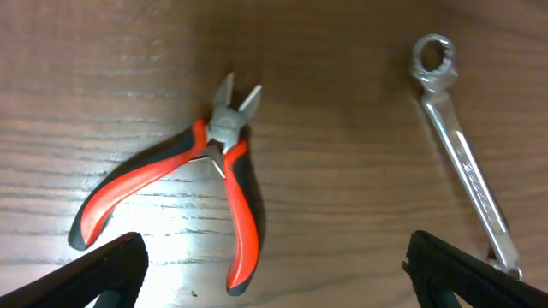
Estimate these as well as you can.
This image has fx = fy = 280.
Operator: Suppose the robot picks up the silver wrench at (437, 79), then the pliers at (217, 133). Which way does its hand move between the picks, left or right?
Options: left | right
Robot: left
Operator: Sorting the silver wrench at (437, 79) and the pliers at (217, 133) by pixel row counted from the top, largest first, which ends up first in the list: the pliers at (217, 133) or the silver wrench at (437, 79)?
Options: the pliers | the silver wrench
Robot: the pliers
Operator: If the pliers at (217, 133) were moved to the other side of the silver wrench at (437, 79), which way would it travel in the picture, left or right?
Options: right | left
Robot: right
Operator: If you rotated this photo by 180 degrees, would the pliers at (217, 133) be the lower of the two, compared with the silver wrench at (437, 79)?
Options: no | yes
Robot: no
